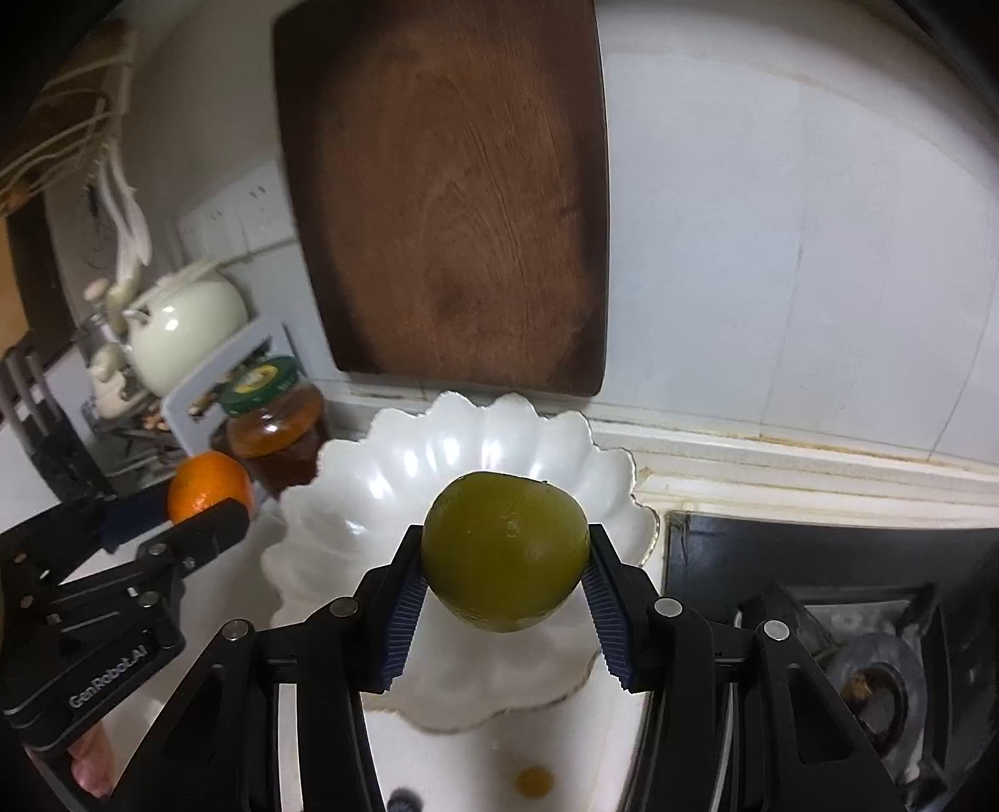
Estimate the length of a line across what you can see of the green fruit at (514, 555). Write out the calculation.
Real span ≈ 4.3 cm
Opposite edges: (422, 538), (583, 568)
Span in pixels = √((583 - 422)² + (568 - 538)²) = 164 px
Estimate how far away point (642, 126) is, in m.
0.182
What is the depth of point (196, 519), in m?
0.106
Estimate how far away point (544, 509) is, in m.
0.094
